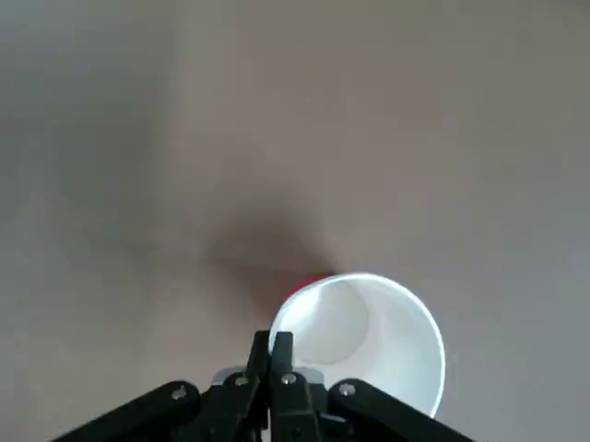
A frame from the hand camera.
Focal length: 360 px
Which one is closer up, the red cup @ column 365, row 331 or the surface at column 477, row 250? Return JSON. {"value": "red cup @ column 365, row 331"}
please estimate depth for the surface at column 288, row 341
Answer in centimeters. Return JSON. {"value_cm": 14.0}
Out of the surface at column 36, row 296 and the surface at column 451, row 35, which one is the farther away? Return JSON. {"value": "surface at column 451, row 35"}
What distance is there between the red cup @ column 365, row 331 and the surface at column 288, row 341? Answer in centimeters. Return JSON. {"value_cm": 6.7}
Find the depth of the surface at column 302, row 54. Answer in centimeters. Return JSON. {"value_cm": 22.6}
